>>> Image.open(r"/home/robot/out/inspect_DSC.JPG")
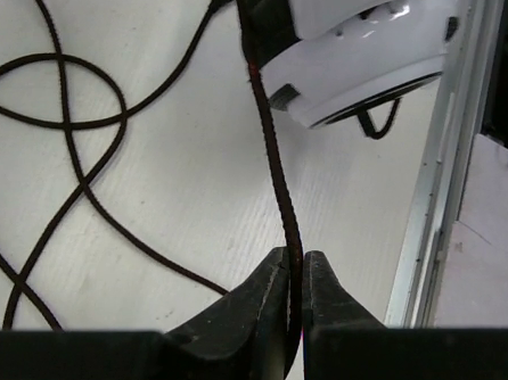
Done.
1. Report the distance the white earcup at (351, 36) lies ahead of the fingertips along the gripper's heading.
Roughly 75 mm ahead of the tips.
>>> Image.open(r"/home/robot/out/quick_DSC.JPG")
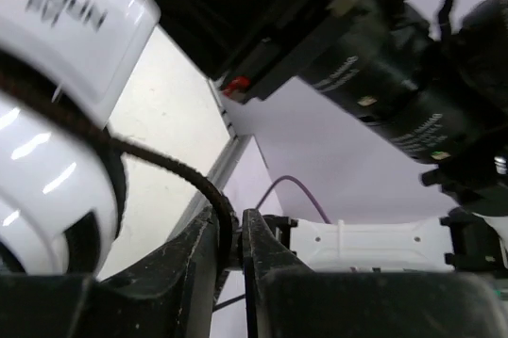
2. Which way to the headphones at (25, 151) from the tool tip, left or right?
Left, I think.
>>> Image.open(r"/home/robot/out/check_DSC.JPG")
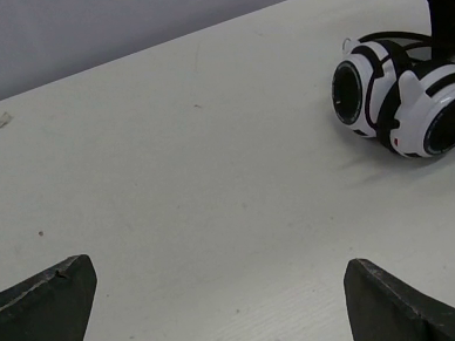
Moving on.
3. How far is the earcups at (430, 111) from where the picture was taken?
Depth: 418 mm.
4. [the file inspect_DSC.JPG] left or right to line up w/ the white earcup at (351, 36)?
Pretty sure it's right.
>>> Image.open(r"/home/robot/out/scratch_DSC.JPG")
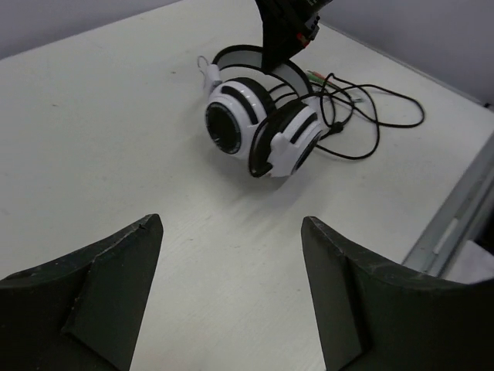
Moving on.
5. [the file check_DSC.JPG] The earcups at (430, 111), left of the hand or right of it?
Right, as far as I can tell.
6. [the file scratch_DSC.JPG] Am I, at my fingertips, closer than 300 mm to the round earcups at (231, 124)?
yes
